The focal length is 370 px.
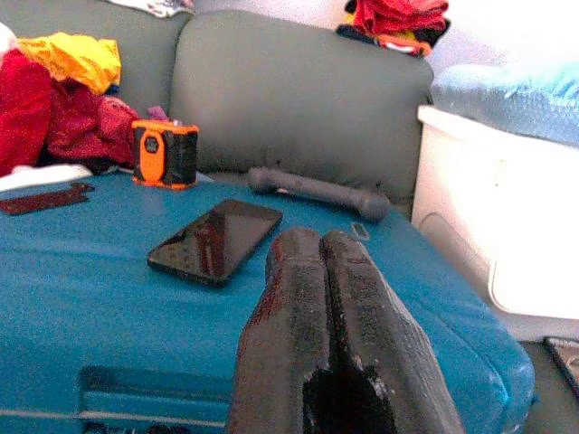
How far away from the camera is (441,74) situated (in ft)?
2.029

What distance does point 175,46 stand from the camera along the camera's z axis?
73.2cm

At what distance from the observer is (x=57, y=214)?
0.383m

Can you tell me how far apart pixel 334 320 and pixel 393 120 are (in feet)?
2.258

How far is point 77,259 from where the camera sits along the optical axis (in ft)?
1.021

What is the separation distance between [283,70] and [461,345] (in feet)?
1.888

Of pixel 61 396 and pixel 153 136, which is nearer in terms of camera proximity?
pixel 61 396

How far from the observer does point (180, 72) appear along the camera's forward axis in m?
0.716

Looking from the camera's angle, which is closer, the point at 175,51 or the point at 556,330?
the point at 556,330

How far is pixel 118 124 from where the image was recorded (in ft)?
1.820

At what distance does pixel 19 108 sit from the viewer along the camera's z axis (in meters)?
0.492

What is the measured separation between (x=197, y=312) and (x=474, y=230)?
0.357 m

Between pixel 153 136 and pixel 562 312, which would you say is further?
pixel 153 136

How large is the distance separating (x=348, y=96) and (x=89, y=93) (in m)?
0.446

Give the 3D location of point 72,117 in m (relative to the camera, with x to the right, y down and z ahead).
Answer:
(-0.331, -0.147, 0.543)

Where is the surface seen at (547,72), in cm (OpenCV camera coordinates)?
(25.4, -14.4, 36.4)

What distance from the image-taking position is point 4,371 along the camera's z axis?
250 mm
